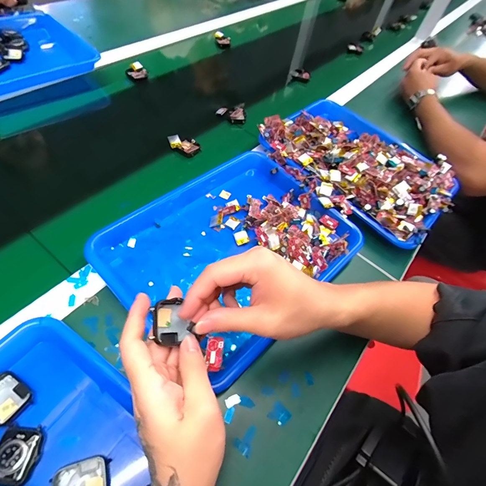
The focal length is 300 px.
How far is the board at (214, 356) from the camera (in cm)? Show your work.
Edge pixels: (215, 336), (212, 372)
Actual span ≈ 3.1 cm
Span in the image = √((215 − 212)² + (372 − 336)²) = 36 px
Distance = focal length × actual span ÷ span in the image = 300 × 3.1 ÷ 36 = 25.8 cm
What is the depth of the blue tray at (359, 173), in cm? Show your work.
Edge pixels: (264, 119), (438, 218)
Actual span ≈ 37.3 cm
Span in the image = √((438 − 264)² + (218 − 119)²) = 200 px
Distance = focal length × actual span ÷ span in the image = 300 × 37.3 ÷ 200 = 56.0 cm
